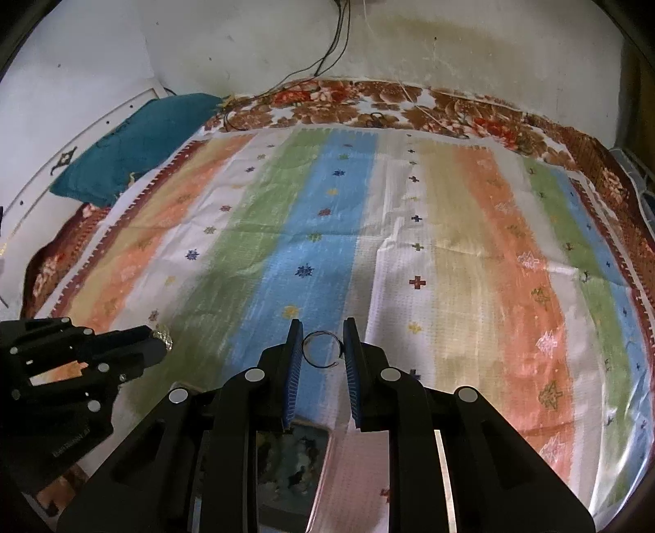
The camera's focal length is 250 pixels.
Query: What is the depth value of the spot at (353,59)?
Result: 647 millimeters from the camera.
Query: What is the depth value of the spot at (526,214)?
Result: 360 millimeters from the camera.
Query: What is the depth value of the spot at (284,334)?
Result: 268 millimeters from the camera.
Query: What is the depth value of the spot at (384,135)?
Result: 557 millimeters from the camera.
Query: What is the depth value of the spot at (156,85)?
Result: 747 millimeters from the camera.
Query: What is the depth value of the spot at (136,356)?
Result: 108 millimeters from the camera.
